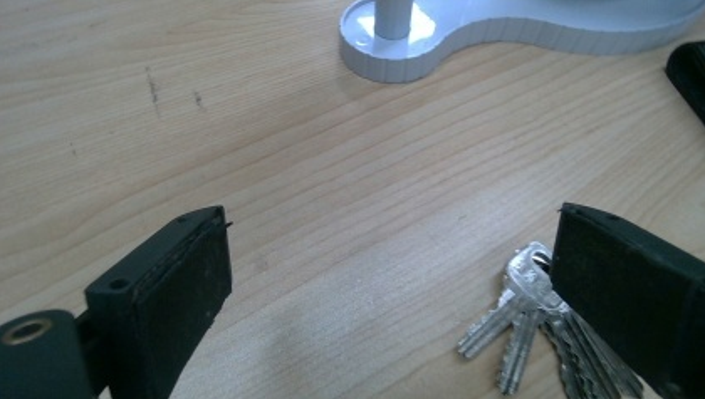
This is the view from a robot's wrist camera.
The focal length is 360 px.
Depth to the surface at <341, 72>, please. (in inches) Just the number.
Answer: 7.8
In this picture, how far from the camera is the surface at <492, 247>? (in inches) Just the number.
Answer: 5.8
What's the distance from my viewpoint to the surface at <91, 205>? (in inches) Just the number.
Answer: 6.2
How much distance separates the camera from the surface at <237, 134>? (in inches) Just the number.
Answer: 7.0
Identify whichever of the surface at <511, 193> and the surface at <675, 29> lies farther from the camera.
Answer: surface at <675, 29>
